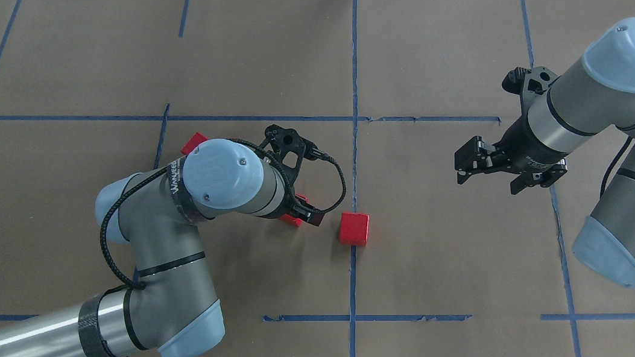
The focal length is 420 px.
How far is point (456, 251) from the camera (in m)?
0.80
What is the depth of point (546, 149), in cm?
52.2
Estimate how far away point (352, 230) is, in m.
0.76
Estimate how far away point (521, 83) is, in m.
0.56
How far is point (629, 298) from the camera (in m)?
0.77
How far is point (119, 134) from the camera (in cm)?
88.7
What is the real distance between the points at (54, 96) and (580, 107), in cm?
101.0
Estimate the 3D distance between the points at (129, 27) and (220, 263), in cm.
60.3
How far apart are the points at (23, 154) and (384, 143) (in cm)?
73.8
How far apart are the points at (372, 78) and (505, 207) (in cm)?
39.3
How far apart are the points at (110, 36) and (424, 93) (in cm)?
73.1
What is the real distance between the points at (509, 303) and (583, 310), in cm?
13.3
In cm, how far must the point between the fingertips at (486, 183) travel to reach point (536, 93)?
17.8
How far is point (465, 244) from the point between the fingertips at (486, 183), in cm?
17.9
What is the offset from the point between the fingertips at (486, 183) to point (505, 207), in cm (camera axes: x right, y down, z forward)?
8.3, 5.3, 15.7
